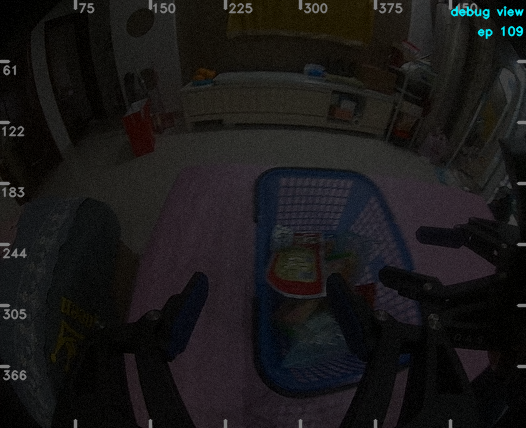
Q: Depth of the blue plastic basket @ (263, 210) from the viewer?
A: Estimated at 0.231 meters.
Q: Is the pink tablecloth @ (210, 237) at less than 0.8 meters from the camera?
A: Yes
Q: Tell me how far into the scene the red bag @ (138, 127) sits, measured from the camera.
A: Around 1.103 meters.
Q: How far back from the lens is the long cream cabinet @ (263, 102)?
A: The camera is 1.328 meters from the long cream cabinet @ (263, 102).
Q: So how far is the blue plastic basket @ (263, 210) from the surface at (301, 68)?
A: 1.759 meters
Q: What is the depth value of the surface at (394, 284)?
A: It's about 0.123 meters away.
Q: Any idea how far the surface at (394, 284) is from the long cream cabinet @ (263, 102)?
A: I'd say 1.528 meters.
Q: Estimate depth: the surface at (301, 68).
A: The depth is 1.366 meters.
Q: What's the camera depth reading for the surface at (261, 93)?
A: Roughly 1.274 meters.
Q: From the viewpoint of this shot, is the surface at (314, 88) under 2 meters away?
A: Yes
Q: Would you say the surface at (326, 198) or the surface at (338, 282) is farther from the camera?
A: The surface at (326, 198) is further away.
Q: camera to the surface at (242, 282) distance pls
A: The depth is 0.302 meters.
